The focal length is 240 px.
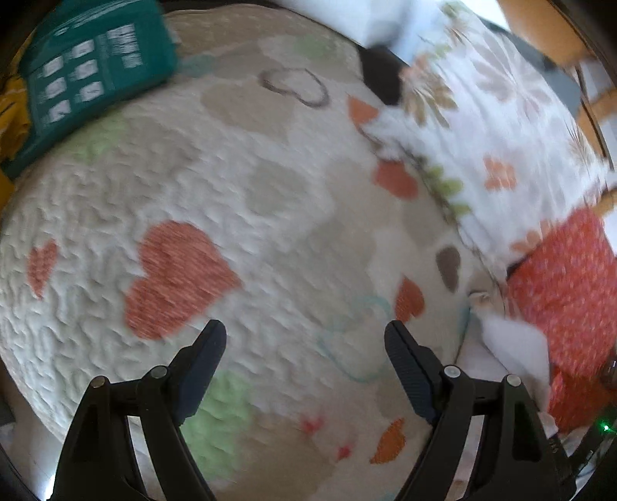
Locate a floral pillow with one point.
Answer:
[494,127]

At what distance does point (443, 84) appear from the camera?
27.0 cm

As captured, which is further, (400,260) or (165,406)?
(400,260)

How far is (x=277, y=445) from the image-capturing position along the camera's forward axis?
0.482 ft

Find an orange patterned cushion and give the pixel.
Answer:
[571, 285]

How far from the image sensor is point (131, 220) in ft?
0.488

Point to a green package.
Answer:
[89, 81]

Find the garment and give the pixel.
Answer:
(513, 347)

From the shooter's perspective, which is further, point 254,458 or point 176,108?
point 176,108

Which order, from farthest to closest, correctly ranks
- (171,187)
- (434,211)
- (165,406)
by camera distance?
(434,211)
(171,187)
(165,406)

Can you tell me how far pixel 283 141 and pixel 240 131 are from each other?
50mm

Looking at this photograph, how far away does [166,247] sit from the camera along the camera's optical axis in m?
0.160

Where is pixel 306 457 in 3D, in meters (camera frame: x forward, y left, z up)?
(0.152, -0.001, -0.173)

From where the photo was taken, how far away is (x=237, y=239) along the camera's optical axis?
0.190 meters

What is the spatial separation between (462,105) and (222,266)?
426 mm

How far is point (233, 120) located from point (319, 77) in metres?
0.212

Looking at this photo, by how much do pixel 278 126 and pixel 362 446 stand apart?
14.13 inches

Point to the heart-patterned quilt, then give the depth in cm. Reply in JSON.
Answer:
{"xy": [231, 193], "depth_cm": 19.9}

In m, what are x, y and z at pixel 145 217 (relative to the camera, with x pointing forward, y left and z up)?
(0.156, 0.127, 0.032)

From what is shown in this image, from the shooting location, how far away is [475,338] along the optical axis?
29.1cm

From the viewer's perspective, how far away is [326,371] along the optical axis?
0.194 m

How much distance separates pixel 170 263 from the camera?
0.159 metres
